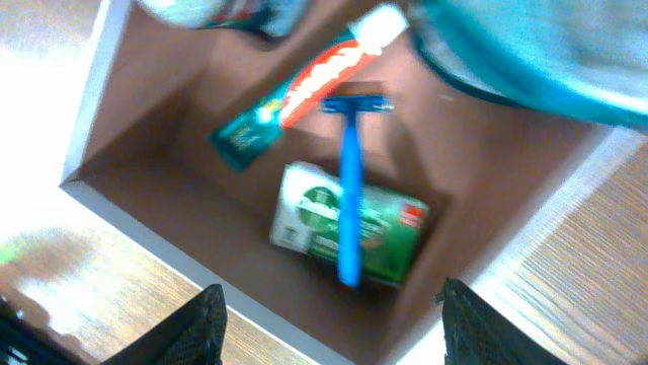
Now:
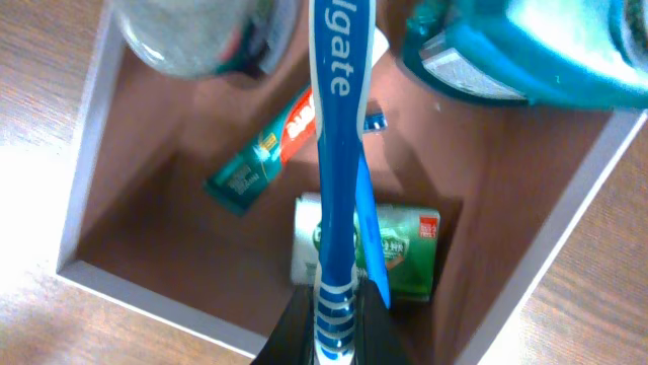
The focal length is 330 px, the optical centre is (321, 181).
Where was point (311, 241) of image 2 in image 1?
[294, 208]
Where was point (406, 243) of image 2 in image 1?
[386, 227]
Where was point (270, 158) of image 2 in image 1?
[272, 121]
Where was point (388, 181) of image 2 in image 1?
[383, 165]
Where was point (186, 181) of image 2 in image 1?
[195, 131]
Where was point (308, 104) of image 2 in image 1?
[310, 76]
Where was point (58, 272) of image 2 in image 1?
[60, 185]
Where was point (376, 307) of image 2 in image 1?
on the gripper
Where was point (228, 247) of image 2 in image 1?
[222, 199]
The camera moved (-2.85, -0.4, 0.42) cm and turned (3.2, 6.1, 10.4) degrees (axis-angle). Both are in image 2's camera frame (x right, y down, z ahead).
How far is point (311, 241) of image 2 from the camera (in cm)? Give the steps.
Match in image 1: (294, 208)
Lens distortion: small
With the camera's turn undone = (294, 208) rotated by (-3.2, -6.1, -10.4) degrees = (265, 235)
Disparity in x = 265 − 311 = -46 px
Pixels from centre = 265 − 321 = -56 px
Depth = (focal length × move right − pixels from centre × move ahead) ÷ disparity = (330 × (-2.85) − (-56) × 0.42) ÷ (-46) = (-940.5 − (-23.52)) ÷ (-46) = -916.98 ÷ (-46) = 19.9 cm
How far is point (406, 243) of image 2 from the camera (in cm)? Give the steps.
Match in image 1: (386, 227)
Lens distortion: small
With the camera's turn undone = (386, 227) rotated by (-3.2, -6.1, -10.4) degrees = (359, 236)
Disparity in x = 359 − 406 = -47 px
Pixels from centre = 359 − 321 = 38 px
Depth = (focal length × move right − pixels from centre × move ahead) ÷ disparity = (330 × (-2.85) − 38 × 0.42) ÷ (-47) = (-940.5 − 15.96) ÷ (-47) = -956.46 ÷ (-47) = 20.4 cm
